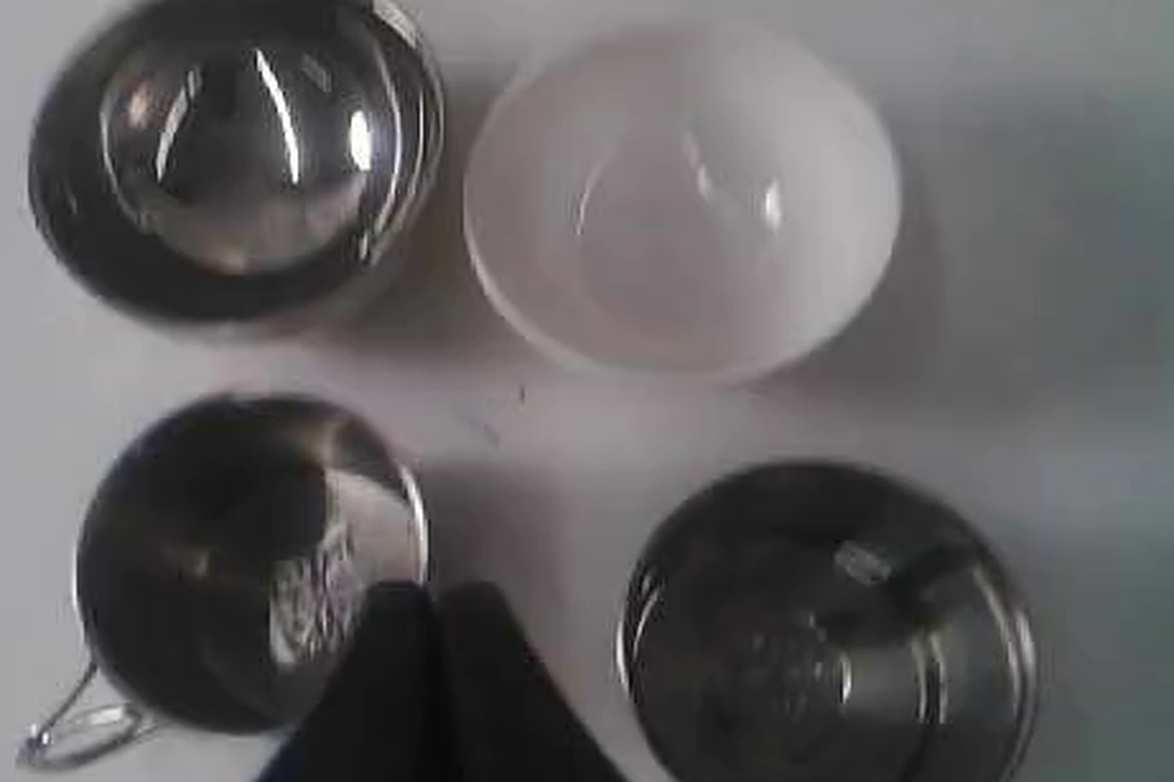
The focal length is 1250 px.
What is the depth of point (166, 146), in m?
0.36
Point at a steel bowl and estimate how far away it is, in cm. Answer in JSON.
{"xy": [238, 143], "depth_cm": 36.0}
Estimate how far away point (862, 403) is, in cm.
37.5
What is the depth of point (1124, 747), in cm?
32.7
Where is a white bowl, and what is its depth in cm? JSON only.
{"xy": [681, 202], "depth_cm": 40.9}
